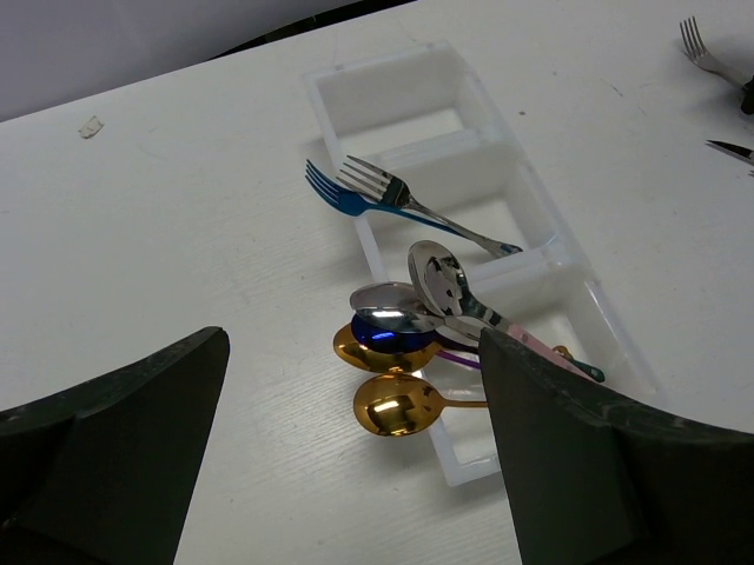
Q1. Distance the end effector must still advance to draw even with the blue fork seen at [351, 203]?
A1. Approximately 0.19 m.

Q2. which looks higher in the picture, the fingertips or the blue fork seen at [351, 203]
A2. The blue fork seen at [351, 203].

